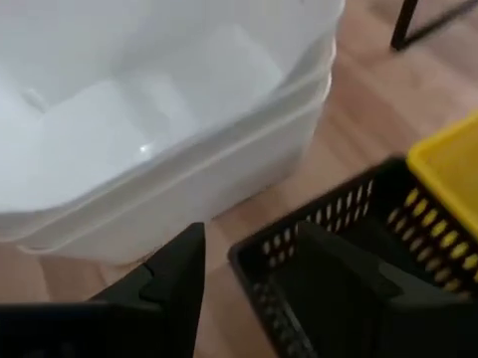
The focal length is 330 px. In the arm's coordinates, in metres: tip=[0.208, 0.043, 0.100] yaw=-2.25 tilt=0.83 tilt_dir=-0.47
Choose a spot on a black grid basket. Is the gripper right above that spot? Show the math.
Black grid basket: at (263, 261)
Going straight down, the gripper lands at: (282, 286)
Gap right in the picture ≈ -0.009 m
Gap up in the picture ≈ 0.012 m
Picture right, in the arm's axes = (cos(yaw), sin(yaw)) = (cos(-2.25), sin(-2.25)) = (-0.628, -0.778)
Picture up, in the arm's axes = (-sin(yaw), cos(yaw)) = (0.778, -0.628)
Move = gap right × picture right + gap up × picture up = -0.009 × (-0.628, -0.778) + 0.012 × (0.778, -0.628) = (0.015, -0.001) m
Target = tip + move = (0.208, 0.043) + (0.015, -0.001) = (0.223, 0.042) m
Distance to move = √(0.015² + (-0.001)²) = 0.015 m
Lined up (within 0.02 m)? 0.015 < 0.02, so yes
